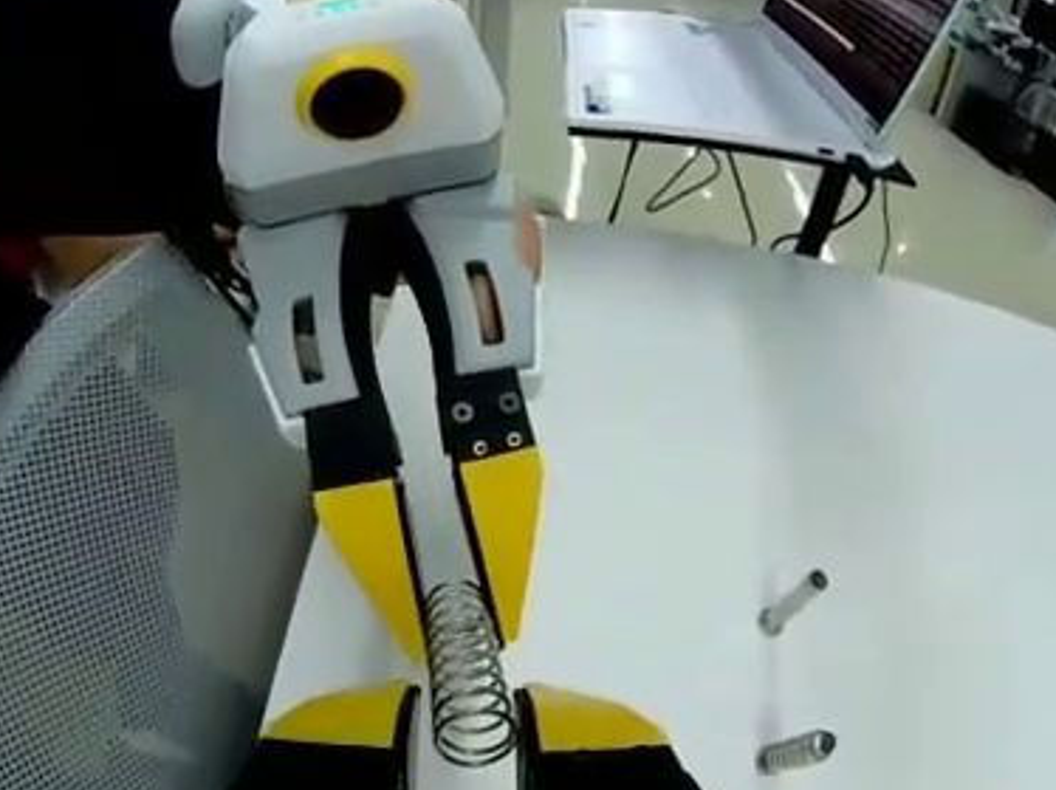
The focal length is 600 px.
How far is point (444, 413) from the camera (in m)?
0.156
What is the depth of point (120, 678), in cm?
23.1
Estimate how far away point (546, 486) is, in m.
0.350
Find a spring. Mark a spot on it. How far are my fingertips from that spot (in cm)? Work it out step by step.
Where the fingertips would meet: pixel (472, 703), depth ~ 12.5 cm
Spring: pixel (472, 701), depth ~ 12.0 cm
Ahead = object depth - fingertip depth = 12.0 - 12.5 = -0.5 cm
Right of the fingertips ~ 0.0 cm
Down from the fingertips ~ -0.3 cm
Straight-line distance = sqrt(ahead**2 + right**2 + down**2) = sqrt((-0.5)**2 + 0.0**2 + (-0.3)**2) = 0.6 cm
